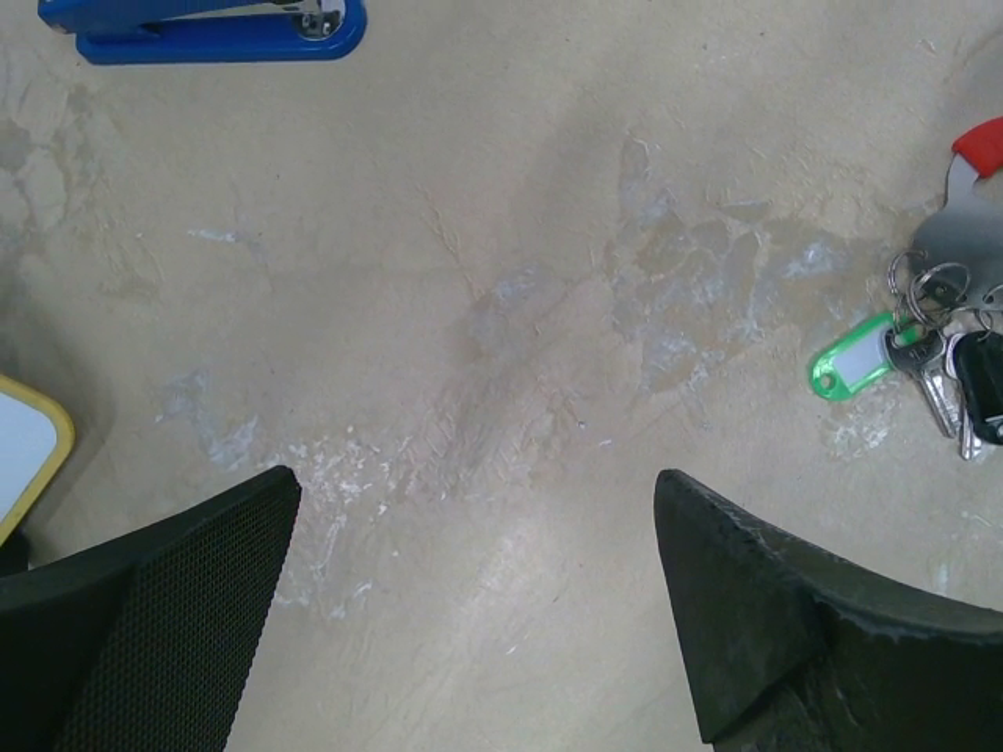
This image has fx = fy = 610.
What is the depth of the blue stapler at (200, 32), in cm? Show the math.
Actual size ≈ 15.0 cm
Edge pixels: (63, 32), (364, 32)
Size in the image = 364 − 63 = 301 px
Depth = focal length × actual size ÷ size in the image = 610 × 15.0 ÷ 301 = 30.4 cm
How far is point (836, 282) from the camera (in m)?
0.27
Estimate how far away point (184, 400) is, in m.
0.30
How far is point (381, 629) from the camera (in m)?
0.29
